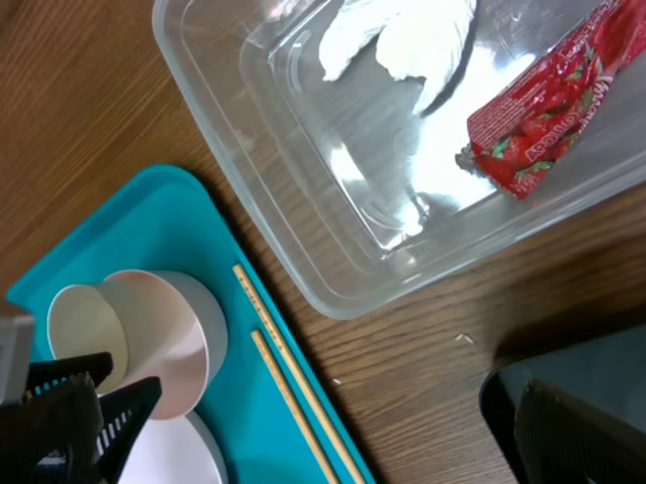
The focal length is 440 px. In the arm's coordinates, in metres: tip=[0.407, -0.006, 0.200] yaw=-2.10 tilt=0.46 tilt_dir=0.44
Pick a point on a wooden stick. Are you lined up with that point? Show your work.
Wooden stick: at (269, 323)
Spot straight below the gripper: (399, 278)
Error right in the image ≈ -0.112 m
Error up in the image ≈ -0.070 m
Image right, in the arm's axes = (cos(yaw), sin(yaw)) = (cos(-2.10), sin(-2.10)) = (-0.505, -0.863)
Image up, in the arm's axes = (-sin(yaw), cos(yaw)) = (0.863, -0.505)
Move = error right × image right + error up × image up = -0.112 × (-0.505, -0.863) + (-0.070) × (0.863, -0.505) = (-0.004, 0.132) m
New position = tip + move = (0.407, -0.006) + (-0.004, 0.132) = (0.403, 0.126) m
Length of the move = √((-0.004)² + 0.132²) = 0.132 m
Lined up (within 0.02 m)? 0.132 ≥ 0.02, so no
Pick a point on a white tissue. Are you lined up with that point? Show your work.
White tissue: at (421, 26)
Spot straight below the gripper: (399, 278)
Error right in the image ≈ -0.005 m (measured parallel to the ground, though from here the point appears right of the landing spot)
Error up in the image ≈ 0.126 m
Image right, in the arm's axes = (cos(yaw), sin(yaw)) = (cos(-2.10), sin(-2.10)) = (-0.505, -0.863)
Image up, in the arm's axes = (-sin(yaw), cos(yaw)) = (0.863, -0.505)
Move = error right × image right + error up × image up = -0.005 × (-0.505, -0.863) + 0.126 × (0.863, -0.505) = (0.111, -0.059) m
New position = tip + move = (0.407, -0.006) + (0.111, -0.059) = (0.518, -0.065) m
Length of the move = √(0.111² + (-0.059)²) = 0.126 m
Lined up (within 0.02 m)? 0.126 ≥ 0.02, so no
